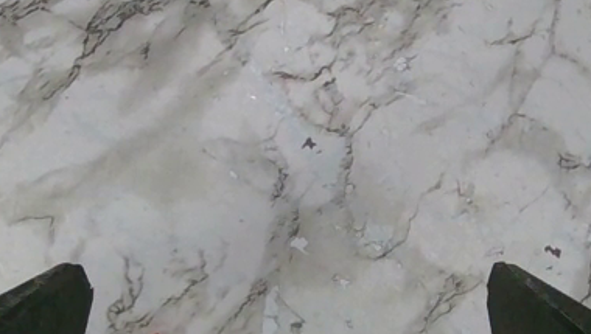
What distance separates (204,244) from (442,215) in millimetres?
116

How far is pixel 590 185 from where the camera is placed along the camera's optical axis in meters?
0.346

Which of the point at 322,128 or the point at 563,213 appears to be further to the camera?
the point at 563,213

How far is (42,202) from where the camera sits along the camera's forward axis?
0.946ft

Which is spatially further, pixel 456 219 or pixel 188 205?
pixel 456 219

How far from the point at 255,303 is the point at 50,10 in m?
0.157

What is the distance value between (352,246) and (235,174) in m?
0.064

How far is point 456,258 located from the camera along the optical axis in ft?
1.068

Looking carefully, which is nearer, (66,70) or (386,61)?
(66,70)

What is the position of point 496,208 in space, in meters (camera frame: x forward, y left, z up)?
(0.333, -0.101, -0.021)

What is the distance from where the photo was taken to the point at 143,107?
0.991 feet

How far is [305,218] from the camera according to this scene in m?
0.312

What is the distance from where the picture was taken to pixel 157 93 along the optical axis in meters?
0.304

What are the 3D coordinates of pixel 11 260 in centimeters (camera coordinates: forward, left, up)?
(28.3, 11.8, -3.9)

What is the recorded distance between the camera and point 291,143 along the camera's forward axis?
0.314 m

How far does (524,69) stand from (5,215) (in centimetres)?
25.7

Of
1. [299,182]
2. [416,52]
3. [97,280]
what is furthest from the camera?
[416,52]

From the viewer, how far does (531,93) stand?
13.57 inches

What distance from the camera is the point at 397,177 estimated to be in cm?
32.4

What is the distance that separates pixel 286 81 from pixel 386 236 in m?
0.087

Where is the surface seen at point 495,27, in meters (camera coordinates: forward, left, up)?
(0.345, -0.103, 0.072)

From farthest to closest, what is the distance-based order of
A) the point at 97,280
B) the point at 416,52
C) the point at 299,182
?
the point at 416,52
the point at 299,182
the point at 97,280

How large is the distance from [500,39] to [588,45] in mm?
53
